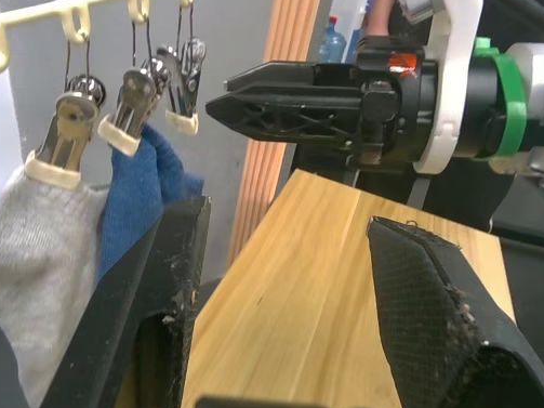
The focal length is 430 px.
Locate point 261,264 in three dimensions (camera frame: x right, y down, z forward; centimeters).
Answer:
(-1.1, 6.4, 45.1)

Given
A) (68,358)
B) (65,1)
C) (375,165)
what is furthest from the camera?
(375,165)

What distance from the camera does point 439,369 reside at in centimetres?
6.9

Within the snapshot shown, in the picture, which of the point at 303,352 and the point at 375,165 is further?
the point at 303,352

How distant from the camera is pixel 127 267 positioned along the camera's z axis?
7.1cm

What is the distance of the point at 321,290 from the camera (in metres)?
0.425

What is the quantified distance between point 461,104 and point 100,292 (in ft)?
0.527

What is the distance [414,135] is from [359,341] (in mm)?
246

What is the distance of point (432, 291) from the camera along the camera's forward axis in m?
0.073

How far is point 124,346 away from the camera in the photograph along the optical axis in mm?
58

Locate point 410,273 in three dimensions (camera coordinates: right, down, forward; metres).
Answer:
(0.026, 0.013, 0.081)

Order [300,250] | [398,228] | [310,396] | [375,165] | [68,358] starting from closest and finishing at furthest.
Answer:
[68,358]
[398,228]
[375,165]
[310,396]
[300,250]

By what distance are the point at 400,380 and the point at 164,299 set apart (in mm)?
48

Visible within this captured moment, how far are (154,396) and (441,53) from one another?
166mm

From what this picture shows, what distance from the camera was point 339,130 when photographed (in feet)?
0.590

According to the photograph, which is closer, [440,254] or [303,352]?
[440,254]

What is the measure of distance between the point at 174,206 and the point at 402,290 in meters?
0.048

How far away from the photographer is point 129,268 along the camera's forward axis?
2.77 inches

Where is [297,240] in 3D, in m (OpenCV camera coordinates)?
(0.030, 0.042, 0.493)

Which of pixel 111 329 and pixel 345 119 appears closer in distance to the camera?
pixel 111 329

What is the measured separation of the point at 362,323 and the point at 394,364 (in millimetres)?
324

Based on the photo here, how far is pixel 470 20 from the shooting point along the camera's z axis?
6.47 inches

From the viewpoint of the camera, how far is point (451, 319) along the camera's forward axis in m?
0.067
